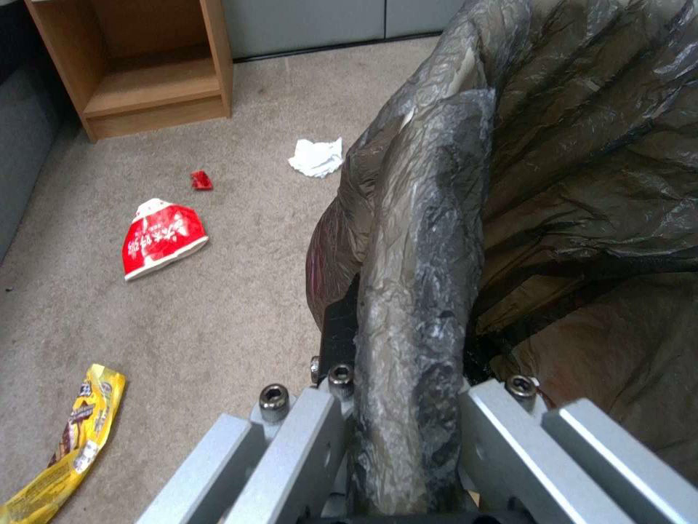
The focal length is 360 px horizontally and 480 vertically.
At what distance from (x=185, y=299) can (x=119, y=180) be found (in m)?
0.363

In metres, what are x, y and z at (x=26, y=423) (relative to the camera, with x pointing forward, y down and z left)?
(0.501, 0.165, 0.452)

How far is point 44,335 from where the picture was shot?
58.2 cm

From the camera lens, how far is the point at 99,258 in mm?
683

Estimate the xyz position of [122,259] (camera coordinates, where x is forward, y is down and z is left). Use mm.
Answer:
(686, -11, 433)

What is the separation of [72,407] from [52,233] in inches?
13.78

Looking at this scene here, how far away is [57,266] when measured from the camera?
2.194 feet

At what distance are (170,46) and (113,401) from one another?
930 mm

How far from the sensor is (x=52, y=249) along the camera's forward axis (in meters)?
0.693

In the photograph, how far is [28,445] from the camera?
19.08 inches

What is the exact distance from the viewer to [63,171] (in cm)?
83.9

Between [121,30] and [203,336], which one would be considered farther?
[121,30]

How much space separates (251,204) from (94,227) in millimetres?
320

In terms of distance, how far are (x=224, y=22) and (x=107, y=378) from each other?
0.869 m

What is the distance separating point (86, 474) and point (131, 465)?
0.199ft

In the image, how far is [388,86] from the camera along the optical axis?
108.4 centimetres

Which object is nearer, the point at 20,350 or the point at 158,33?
the point at 20,350

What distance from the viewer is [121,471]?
47.4 cm

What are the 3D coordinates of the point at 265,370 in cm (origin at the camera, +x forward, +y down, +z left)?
(56.3, 12.2, 12.9)

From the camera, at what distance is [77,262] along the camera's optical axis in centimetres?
67.5

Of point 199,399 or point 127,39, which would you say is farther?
point 127,39
